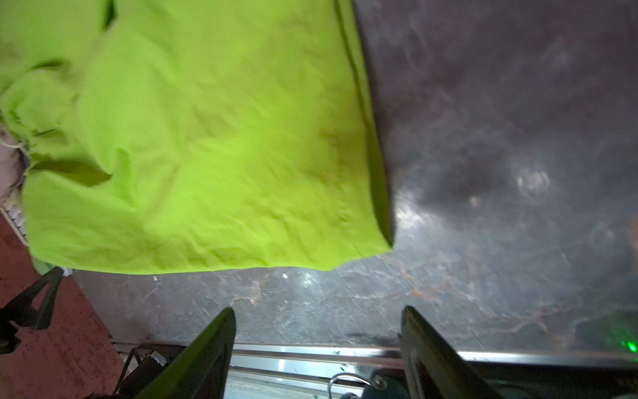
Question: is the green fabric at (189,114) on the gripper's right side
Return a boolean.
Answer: false

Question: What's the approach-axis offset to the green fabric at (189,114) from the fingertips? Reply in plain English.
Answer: Only counting the approach direction, the green fabric at (189,114) is forward of the fingertip plane by 131mm.

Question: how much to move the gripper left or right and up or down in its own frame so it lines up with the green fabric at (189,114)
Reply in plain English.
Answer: The sideways and vertical offset from the gripper's axis to the green fabric at (189,114) is 101mm to the left and 59mm up.

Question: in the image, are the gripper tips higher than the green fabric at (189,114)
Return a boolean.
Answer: False.

